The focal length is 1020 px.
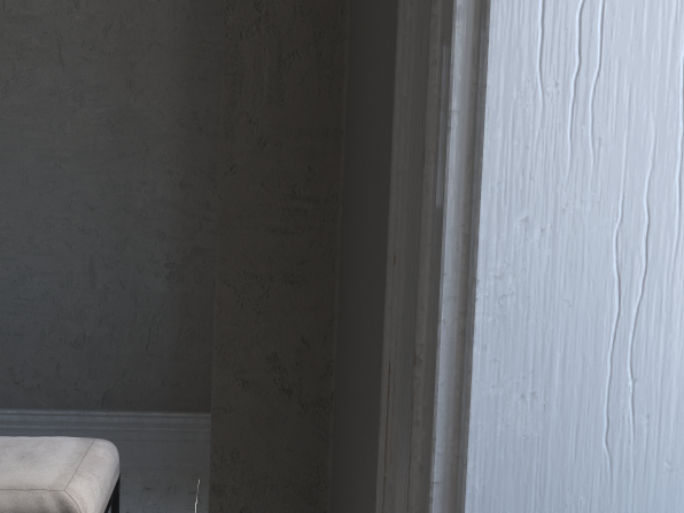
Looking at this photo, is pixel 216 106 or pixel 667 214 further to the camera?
pixel 216 106

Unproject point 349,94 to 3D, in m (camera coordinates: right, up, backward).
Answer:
(0.01, 0.25, -1.59)

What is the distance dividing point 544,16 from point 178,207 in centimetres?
398

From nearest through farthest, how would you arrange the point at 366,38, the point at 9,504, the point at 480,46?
the point at 480,46
the point at 366,38
the point at 9,504

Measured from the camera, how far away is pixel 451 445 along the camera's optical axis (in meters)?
0.76

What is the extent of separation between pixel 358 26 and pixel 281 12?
0.17 meters

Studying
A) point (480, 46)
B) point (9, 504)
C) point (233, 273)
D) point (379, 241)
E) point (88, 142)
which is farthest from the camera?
point (88, 142)

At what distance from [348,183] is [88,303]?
3.25 meters

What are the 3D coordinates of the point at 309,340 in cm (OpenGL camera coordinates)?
(-5, -14, -164)

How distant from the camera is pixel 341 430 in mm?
1540

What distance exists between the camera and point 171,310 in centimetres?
463

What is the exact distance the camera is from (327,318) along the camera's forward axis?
164 centimetres

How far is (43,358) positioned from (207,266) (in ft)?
2.78

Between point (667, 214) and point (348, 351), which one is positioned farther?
point (348, 351)

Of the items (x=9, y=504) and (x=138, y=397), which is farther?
(x=138, y=397)

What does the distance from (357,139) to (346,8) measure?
27cm

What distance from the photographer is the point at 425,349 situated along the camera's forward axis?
782 millimetres

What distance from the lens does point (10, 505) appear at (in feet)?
8.57

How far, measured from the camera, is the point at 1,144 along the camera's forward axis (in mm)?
4520

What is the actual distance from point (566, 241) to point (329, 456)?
99 cm

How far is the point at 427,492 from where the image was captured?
0.77 meters

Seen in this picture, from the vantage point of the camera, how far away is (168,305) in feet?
15.2

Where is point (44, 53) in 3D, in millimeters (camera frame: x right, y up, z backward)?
(-1313, 893, -4522)
